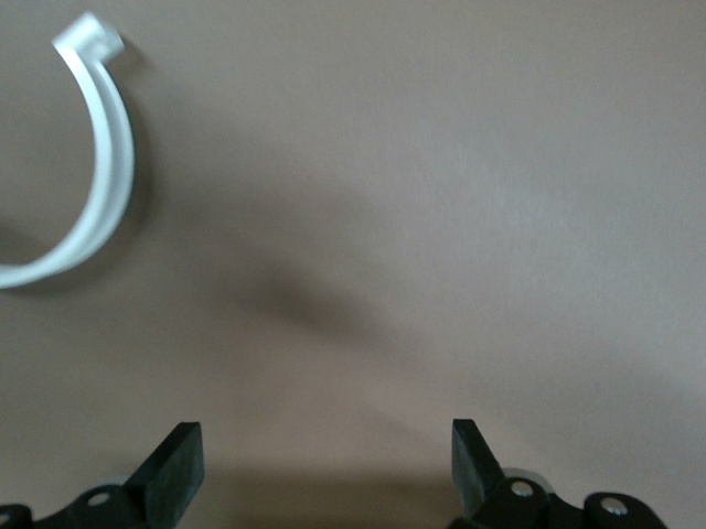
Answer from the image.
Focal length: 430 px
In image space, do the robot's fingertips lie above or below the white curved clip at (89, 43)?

below

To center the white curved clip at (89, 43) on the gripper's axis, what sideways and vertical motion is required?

left: 12.8 cm, then up: 17.4 cm

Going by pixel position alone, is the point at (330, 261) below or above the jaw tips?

above

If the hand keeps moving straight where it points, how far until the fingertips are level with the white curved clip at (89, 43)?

about 7.1 cm

